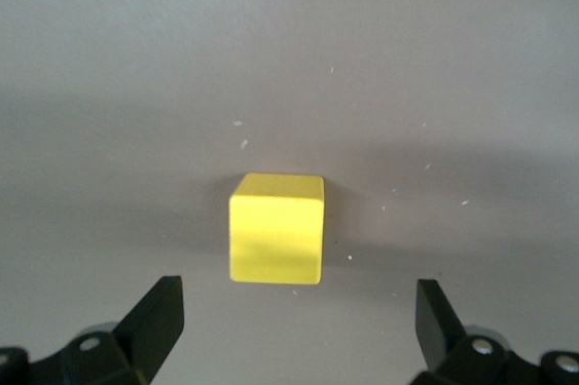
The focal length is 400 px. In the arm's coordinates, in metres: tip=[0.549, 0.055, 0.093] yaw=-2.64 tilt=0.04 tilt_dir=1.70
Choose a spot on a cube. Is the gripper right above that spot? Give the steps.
Cube: at (278, 228)
Going straight down, the gripper lands at: (308, 251)
Gap right in the image: about -0.015 m
Gap up in the image: about 0.013 m
Image right, in the arm's axes = (cos(yaw), sin(yaw)) = (cos(-2.64), sin(-2.64)) = (-0.877, -0.481)
Image up, in the arm's axes = (-sin(yaw), cos(yaw)) = (0.481, -0.877)
Move = gap right * image right + gap up * image up = -0.015 * (-0.877, -0.481) + 0.013 * (0.481, -0.877) = (0.019, -0.004) m
Target = tip + move = (0.549, 0.055) + (0.019, -0.004) = (0.568, 0.051) m
Distance to move = sqrt(0.019^2 + (-0.004)^2) = 0.019 m
Lined up (within 0.02 m)? 0.019 < 0.02, so yes
